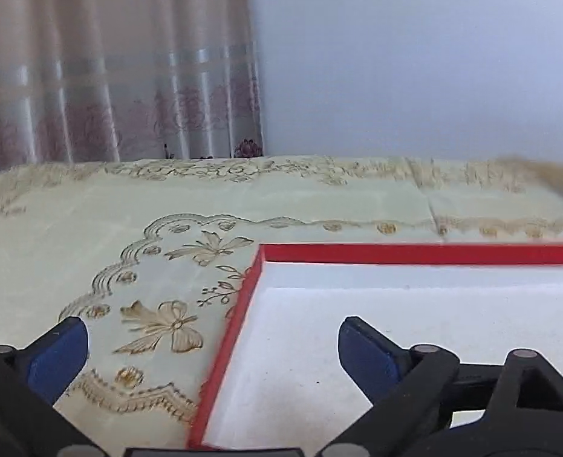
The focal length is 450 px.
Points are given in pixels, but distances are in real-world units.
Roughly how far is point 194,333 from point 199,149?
1.07 meters

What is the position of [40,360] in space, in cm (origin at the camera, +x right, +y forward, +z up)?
(-6.1, 10.2, -3.5)

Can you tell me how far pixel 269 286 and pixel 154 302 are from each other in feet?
0.28

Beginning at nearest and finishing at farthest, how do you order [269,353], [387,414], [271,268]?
[387,414] < [269,353] < [271,268]

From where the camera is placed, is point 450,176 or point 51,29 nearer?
point 450,176

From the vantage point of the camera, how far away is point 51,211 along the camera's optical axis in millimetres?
502

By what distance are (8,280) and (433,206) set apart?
435 mm

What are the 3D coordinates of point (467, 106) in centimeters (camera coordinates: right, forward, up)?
(50.1, 110.2, 31.4)

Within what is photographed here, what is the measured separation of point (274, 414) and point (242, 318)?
0.215 feet

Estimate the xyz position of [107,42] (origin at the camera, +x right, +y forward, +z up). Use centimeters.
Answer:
(-38.7, 92.0, 43.0)

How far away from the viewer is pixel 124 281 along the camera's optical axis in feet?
1.15

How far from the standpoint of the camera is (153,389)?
0.780ft

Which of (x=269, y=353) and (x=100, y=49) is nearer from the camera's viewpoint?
(x=269, y=353)

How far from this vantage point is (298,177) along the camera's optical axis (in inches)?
22.53

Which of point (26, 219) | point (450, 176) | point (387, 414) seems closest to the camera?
point (387, 414)

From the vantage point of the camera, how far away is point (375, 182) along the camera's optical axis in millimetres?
559

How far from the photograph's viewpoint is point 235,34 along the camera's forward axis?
4.255 feet

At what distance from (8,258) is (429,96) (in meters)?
1.08

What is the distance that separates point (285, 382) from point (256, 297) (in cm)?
8.0

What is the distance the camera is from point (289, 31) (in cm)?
125.4

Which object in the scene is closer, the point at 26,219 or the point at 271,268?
the point at 271,268

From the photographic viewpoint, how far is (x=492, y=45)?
99.8 cm

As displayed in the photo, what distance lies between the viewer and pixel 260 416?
8.64 inches
